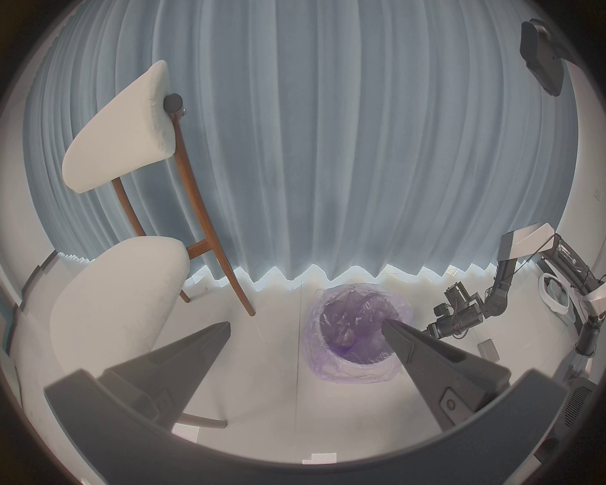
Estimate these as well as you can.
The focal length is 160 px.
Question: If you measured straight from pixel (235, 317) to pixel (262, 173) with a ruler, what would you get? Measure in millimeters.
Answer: 571 mm.

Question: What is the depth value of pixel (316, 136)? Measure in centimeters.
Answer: 46 cm.

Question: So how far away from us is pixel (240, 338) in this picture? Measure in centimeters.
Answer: 55 cm.

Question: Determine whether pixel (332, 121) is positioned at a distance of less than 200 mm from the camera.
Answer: No.

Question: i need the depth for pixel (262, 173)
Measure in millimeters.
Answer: 519 mm.

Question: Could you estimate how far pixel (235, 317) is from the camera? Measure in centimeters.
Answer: 62 cm.

